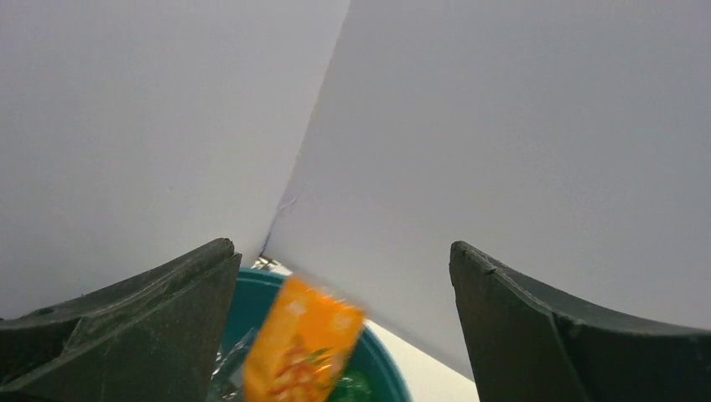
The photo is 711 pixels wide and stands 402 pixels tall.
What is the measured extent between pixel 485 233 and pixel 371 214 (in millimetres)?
201

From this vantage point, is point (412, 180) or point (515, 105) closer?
point (515, 105)

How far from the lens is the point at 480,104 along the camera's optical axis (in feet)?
1.79

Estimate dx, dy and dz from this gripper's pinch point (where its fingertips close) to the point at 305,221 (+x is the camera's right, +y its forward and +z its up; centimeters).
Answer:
(-9.0, 57.4, -1.5)

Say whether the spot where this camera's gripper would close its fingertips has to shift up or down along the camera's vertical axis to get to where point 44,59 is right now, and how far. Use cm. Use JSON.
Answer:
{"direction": "up", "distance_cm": 10.2}

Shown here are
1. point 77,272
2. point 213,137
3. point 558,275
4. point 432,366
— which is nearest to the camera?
point 77,272

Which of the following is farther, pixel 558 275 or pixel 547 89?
pixel 558 275

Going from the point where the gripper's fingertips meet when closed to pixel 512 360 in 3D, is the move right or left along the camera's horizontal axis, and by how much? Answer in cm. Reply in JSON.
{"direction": "right", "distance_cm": 4.4}

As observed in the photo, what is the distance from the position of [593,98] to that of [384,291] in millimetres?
472

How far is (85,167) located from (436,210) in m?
0.50

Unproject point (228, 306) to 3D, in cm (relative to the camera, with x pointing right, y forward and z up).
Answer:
(-4.8, 13.9, -3.9)

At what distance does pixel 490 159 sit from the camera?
1.863ft

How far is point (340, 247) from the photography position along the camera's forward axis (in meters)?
0.72

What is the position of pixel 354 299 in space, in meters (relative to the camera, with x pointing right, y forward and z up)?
(0.002, 0.732, -0.189)

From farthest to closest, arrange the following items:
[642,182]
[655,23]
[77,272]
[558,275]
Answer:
[558,275], [642,182], [655,23], [77,272]

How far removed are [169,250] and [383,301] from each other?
0.43m

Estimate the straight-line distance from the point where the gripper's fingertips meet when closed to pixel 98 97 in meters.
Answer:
0.22

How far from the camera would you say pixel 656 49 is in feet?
1.50

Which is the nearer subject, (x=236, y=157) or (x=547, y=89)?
(x=236, y=157)

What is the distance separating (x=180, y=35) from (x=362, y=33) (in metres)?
0.34

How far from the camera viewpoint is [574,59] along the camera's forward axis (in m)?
0.49

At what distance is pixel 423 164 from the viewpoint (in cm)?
60.6

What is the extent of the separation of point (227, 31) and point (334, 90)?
289 millimetres

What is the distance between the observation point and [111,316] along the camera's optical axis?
0.07 m

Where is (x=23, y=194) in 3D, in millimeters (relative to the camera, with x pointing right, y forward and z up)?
(-218, 237, 7)

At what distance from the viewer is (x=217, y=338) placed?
0.13 meters

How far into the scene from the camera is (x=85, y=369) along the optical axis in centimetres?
6.6
